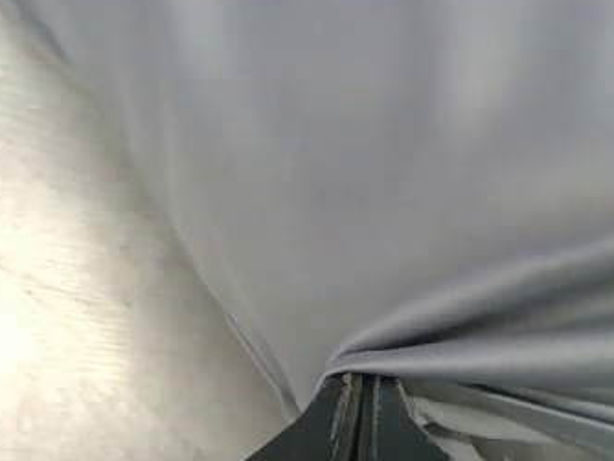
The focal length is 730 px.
**Can you measure the point at (68,208) to the point at (13,348), in millimeters?**
65 millimeters

**How far does the point at (219,371) lie from the point of view of this shot, in millimeters?**
336 millimeters

**Give me the depth of the point at (13,348). (in millimeters)**
314 millimeters

**Estimate depth: the point at (124,351). (in millimeters)**
326 millimeters

**Give the depth of the point at (225,331) relative to the camera. (in millimeters)**
341 millimeters

**How far does the point at (32,384) lie from the point of view of this shot, in millimeters?**
312 millimeters

